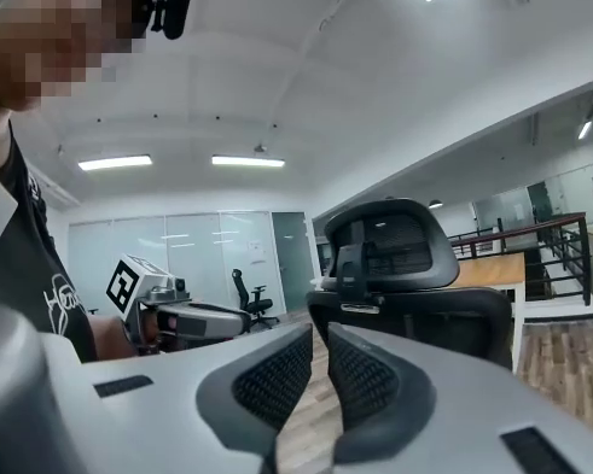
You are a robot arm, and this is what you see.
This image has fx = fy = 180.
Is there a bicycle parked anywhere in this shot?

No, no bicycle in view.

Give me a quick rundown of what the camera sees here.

It's an indoor office space with a white ceiling, strip lights, frosted glass panels and a wood-look floor. Two gripper jaws fill the foreground, with a black office chair right behind them. A person in a dark shirt is at the left, near another gripper-like device with a black-and-white marker.

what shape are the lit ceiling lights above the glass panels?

They're long, thin rectangles.

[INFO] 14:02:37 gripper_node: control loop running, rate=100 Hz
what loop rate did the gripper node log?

It logged a rate of 100 Hz.

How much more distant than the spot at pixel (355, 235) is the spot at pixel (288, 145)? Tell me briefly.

Estimated 10.8 ft.

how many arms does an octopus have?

An octopus has eight arms.

